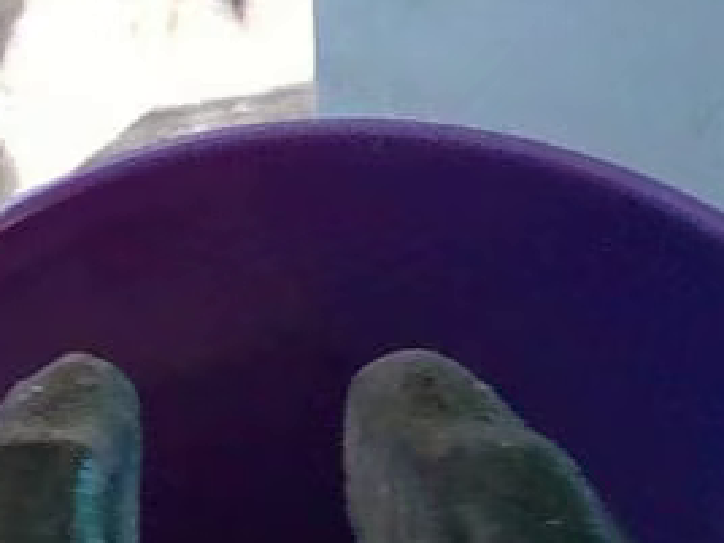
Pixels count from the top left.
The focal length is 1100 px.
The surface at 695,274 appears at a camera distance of 284 mm.
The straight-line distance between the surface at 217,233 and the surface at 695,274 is 126 mm.
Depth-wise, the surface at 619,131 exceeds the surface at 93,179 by 98 mm.
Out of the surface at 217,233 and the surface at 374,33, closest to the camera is the surface at 217,233.
